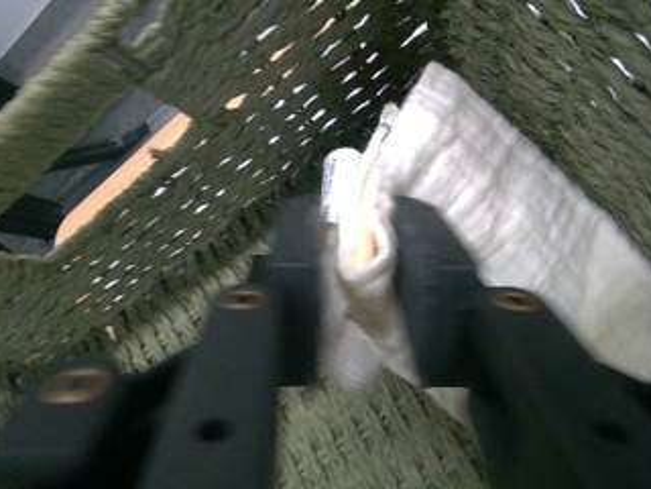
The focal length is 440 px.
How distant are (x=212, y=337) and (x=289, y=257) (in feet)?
0.084

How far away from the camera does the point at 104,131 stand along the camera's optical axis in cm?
121.7

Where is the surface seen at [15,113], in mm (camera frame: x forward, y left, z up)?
(107, 75, 32)

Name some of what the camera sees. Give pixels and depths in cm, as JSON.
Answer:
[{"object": "cloth", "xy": [505, 214], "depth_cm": 14.2}]

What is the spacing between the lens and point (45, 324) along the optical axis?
0.199 metres

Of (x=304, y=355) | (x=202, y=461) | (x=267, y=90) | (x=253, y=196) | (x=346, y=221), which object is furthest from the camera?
(x=253, y=196)

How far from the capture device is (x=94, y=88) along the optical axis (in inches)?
4.37

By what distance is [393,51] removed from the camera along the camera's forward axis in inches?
6.51

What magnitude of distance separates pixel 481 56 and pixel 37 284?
18.2 cm

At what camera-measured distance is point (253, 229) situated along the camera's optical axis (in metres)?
0.206

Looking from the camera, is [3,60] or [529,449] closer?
[529,449]

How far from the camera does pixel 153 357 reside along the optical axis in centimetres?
21.6

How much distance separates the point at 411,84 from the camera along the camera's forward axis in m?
0.187

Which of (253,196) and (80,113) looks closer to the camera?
(80,113)

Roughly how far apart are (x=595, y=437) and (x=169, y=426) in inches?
1.90

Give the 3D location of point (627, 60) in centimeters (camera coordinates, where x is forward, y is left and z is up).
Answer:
(8.4, -5.8, 3.5)

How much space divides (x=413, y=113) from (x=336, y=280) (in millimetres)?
68

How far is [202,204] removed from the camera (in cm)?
18.6
